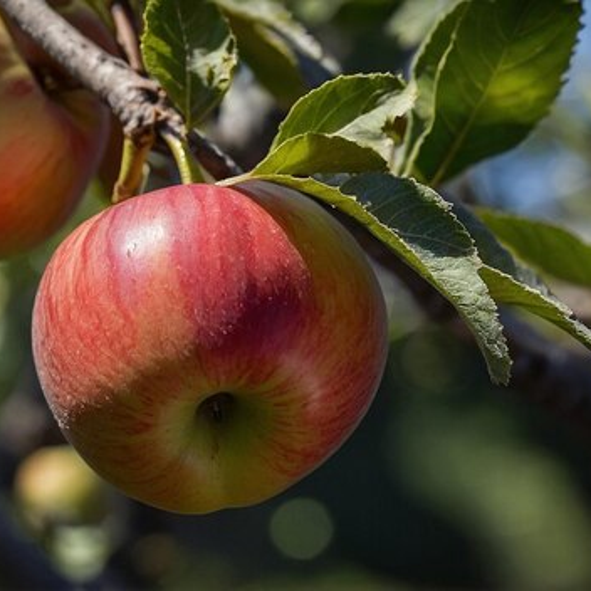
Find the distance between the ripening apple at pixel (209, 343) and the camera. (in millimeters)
405 millimeters
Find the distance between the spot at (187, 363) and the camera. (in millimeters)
406 millimeters
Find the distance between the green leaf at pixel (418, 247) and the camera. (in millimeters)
405 millimeters
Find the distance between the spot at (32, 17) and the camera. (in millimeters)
466 millimeters
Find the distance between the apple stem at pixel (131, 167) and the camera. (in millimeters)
453 millimeters
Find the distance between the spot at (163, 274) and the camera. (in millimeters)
408 millimeters
